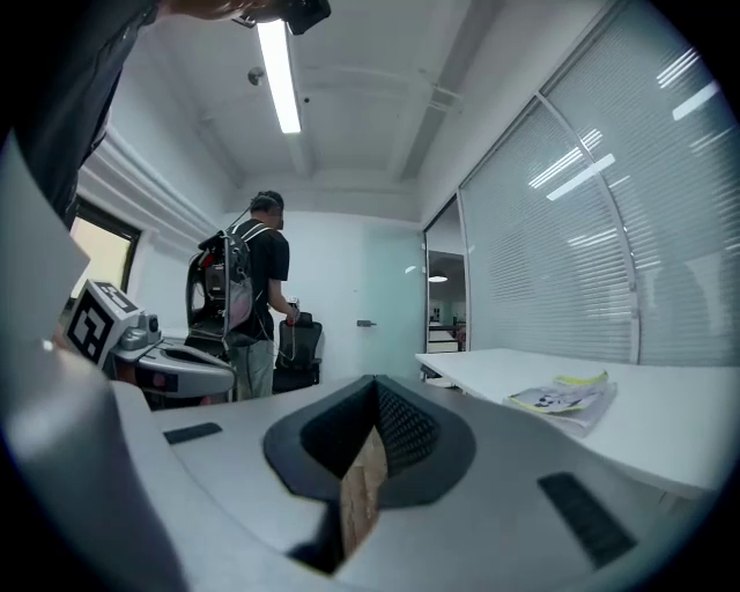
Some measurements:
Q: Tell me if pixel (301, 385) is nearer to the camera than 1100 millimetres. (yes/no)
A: no
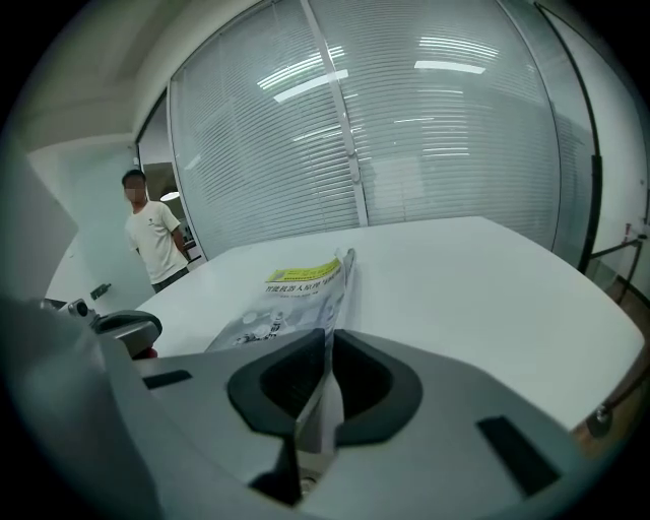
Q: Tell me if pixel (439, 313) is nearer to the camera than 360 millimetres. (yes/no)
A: yes
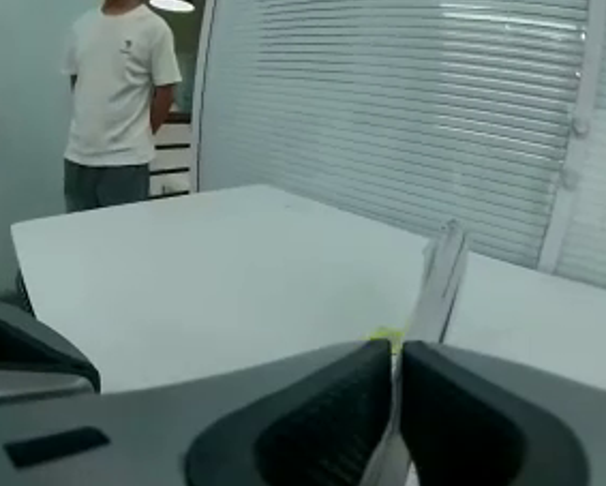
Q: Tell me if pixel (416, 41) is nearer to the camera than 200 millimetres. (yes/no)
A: no
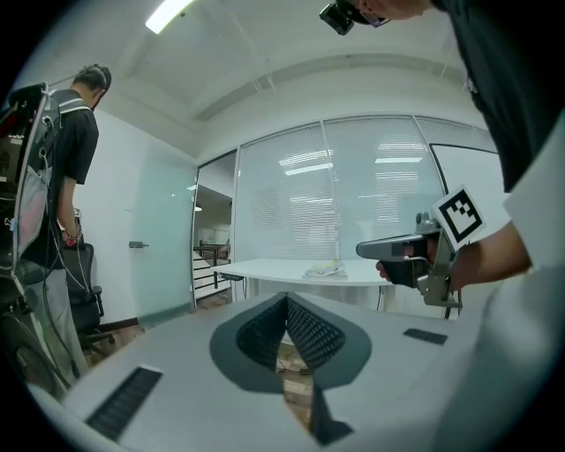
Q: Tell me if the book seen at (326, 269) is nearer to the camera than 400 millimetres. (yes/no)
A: no
